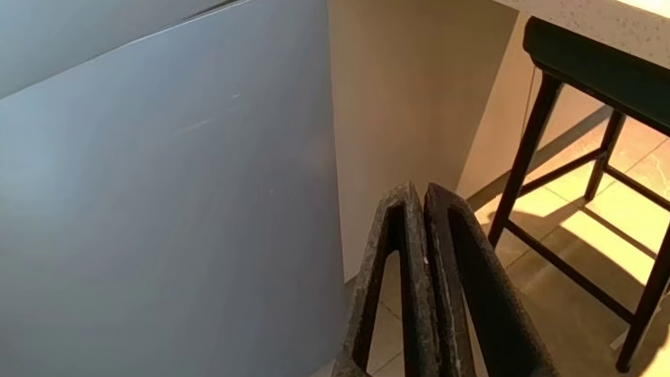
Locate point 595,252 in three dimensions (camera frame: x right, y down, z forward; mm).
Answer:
(700, 172, 1498)

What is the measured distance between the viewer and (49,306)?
69.3 cm

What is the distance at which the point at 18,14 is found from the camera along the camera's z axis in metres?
0.539

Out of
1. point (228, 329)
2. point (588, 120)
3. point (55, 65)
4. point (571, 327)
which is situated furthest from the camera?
point (588, 120)

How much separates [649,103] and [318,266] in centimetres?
60.4

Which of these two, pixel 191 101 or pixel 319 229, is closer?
pixel 191 101

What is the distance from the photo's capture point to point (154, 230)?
0.748m

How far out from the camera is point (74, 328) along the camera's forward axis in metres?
0.731

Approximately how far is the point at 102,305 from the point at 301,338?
1.481 feet

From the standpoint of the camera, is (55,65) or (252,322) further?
(252,322)

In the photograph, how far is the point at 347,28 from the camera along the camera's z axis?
3.064ft

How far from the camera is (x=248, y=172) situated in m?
0.820

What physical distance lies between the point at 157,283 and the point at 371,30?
53.1 centimetres

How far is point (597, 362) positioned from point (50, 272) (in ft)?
3.642

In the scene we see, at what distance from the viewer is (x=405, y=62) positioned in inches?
42.97

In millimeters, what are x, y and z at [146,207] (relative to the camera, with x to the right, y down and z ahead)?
(-230, 24, 724)

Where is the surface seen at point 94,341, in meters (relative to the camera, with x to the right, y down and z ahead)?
(-0.313, 0.201, 0.763)

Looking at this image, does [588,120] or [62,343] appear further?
[588,120]

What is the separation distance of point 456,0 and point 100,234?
0.773 meters

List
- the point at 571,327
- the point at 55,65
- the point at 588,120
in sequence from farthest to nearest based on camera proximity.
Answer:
the point at 588,120 > the point at 571,327 > the point at 55,65

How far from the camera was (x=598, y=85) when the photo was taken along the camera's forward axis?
2.973 ft

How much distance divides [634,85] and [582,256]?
738 mm

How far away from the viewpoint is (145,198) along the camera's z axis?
719 mm
